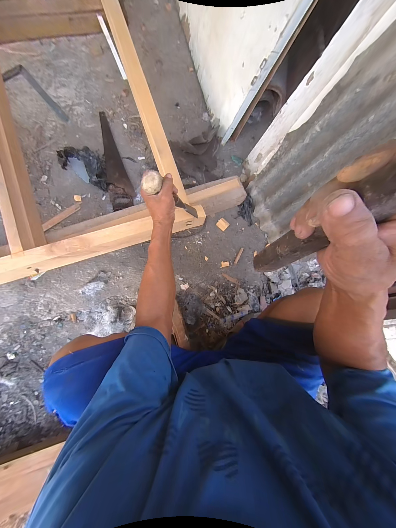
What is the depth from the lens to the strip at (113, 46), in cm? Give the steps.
Edges: (97, 13), (126, 80)
Real span across the view: about 33.4 cm
Span in pixels = sqrt((126 - 97)^2 + (80 - 13)^2) = 73 px
Focal length: about 170 px
Distance from the camera = focal length * real span / span in pixels = 170 * 33.4 / 73 = 77.8 cm
